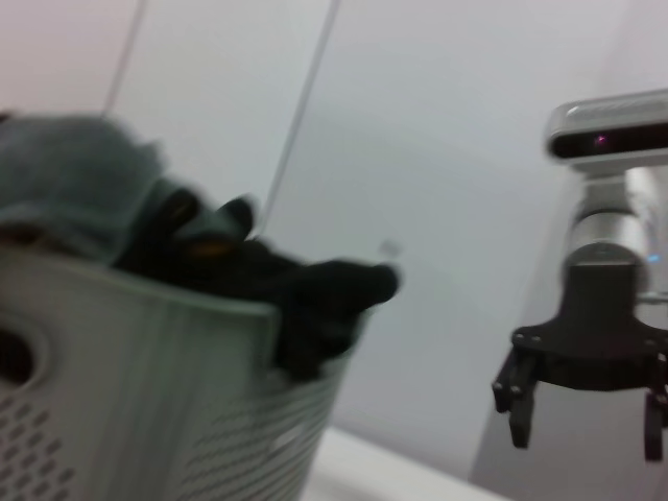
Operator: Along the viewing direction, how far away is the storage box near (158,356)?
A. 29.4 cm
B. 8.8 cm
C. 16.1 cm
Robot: A
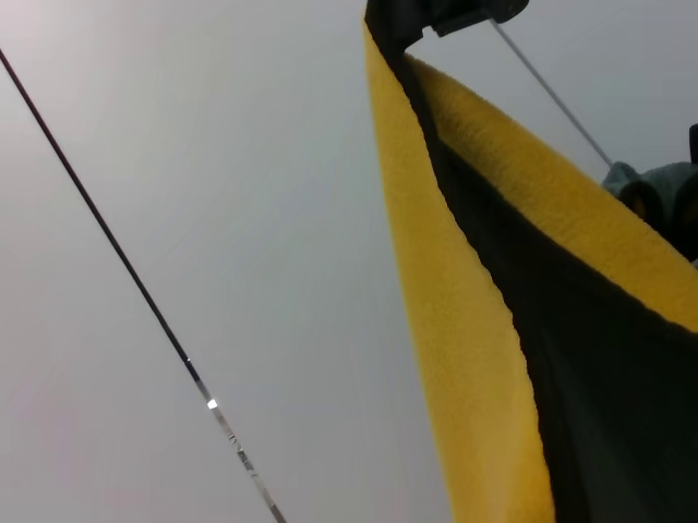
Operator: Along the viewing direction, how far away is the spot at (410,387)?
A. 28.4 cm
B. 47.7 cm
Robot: B
